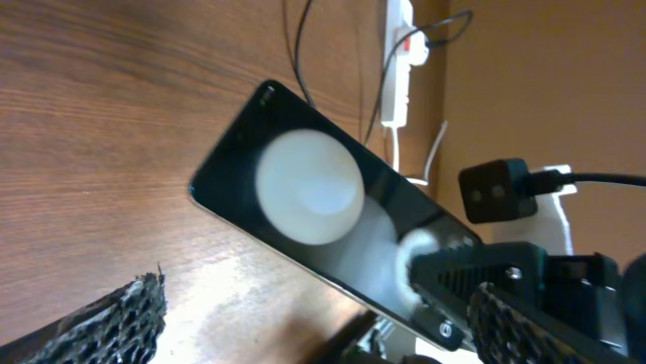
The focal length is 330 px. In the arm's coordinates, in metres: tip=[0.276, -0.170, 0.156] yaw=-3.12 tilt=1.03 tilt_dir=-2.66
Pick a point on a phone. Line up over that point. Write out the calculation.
Phone: pixel (350, 262)
Going straight down, the gripper lands at: (75, 226)
Offset right in the image ≈ 0.059 m
Offset up in the image ≈ -0.008 m
Image right, in the arm's axes = (cos(yaw), sin(yaw)) = (cos(-3.12), sin(-3.12)) = (-1.000, -0.022)
Image up, in the arm's axes = (-sin(yaw), cos(yaw)) = (0.022, -1.000)
Move = offset right × image right + offset up × image up = 0.059 × (-1.000, -0.022) + (-0.008) × (0.022, -1.000) = (-0.059, 0.007) m
Goal = tip + move = (0.276, -0.170) + (-0.059, 0.007) = (0.217, -0.163) m
Distance to move = √((-0.059)² + 0.007²) = 0.059 m
Lined up before the move (within 0.02 m)? 0.059 ≥ 0.02, so no
